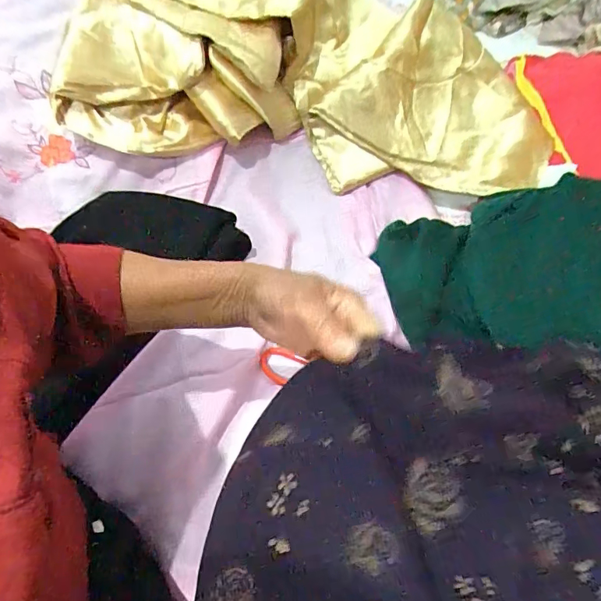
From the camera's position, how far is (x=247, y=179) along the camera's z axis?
712 millimetres

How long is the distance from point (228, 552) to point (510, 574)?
19.9 centimetres

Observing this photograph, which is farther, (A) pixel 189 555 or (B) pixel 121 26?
(B) pixel 121 26

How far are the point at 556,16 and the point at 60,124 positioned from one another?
94.8cm

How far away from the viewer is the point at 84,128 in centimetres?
63.4

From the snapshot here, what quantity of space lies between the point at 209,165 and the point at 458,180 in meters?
0.38

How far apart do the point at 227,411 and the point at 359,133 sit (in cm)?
47.6

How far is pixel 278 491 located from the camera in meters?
0.28

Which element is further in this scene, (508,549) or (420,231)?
(420,231)

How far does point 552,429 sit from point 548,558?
0.295 ft

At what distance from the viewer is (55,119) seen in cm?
63.2

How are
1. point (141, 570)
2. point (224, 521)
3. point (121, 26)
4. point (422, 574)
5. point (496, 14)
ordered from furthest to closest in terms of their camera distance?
point (496, 14) > point (121, 26) > point (141, 570) > point (422, 574) > point (224, 521)

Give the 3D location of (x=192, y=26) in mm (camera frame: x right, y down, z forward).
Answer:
(-150, -372, 623)

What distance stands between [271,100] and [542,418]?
563mm

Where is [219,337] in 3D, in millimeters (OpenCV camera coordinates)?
(-103, 48, 548)

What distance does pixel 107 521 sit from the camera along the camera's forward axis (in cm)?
43.6

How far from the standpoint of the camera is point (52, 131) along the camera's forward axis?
65.0 centimetres

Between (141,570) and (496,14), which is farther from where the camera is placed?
(496,14)

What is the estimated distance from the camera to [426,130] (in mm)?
720

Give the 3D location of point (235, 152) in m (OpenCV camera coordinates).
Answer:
(-0.104, -0.228, 0.703)

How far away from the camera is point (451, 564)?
31.1 centimetres

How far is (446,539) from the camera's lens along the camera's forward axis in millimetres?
313

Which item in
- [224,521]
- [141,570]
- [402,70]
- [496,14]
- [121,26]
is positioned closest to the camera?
[224,521]
